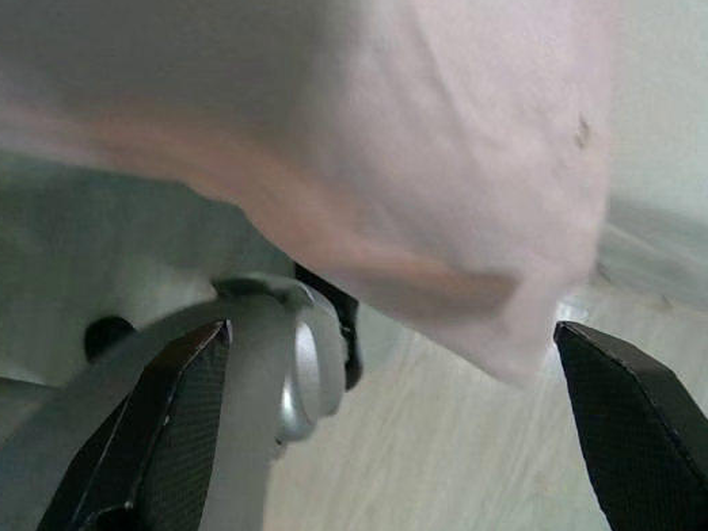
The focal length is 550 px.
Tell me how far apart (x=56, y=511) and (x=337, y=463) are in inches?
24.95

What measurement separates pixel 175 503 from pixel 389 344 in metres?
0.58

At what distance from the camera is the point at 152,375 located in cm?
8.7

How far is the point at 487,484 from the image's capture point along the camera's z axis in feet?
2.18

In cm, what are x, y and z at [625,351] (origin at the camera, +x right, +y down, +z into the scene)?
(4.3, 1.4, 8.7)

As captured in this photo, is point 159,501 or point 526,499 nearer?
point 159,501

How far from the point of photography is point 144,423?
0.255 ft

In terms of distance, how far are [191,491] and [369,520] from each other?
64.6 cm

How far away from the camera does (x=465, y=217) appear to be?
0.10m

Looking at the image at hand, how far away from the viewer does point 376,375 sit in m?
0.65

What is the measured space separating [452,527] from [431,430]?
0.13 m

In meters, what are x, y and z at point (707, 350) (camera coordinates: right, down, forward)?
(0.420, 0.101, 0.653)

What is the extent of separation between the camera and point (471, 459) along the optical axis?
0.66 metres

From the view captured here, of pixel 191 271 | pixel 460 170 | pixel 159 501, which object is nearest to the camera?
pixel 159 501

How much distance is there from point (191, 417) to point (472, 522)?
2.200 feet

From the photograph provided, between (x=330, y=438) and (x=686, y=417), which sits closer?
(x=686, y=417)

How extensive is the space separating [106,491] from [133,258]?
61.5cm

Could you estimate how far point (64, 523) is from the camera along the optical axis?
0.07 m

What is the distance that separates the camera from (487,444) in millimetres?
662

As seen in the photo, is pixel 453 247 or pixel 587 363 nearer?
pixel 587 363

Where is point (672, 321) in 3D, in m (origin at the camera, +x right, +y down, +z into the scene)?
(0.377, 0.067, 0.650)

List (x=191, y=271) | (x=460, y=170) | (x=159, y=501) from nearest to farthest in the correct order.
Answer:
(x=159, y=501) < (x=460, y=170) < (x=191, y=271)

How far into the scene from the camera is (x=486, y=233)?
0.357 ft
